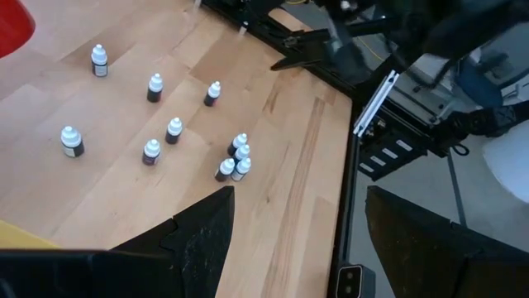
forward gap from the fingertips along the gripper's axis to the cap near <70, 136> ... 17.6 cm.
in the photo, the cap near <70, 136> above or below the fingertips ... Above.
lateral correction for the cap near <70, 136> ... Left.
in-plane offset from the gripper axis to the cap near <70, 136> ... Left: 22.2 cm, down: 2.6 cm.
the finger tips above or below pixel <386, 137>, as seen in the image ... Below.
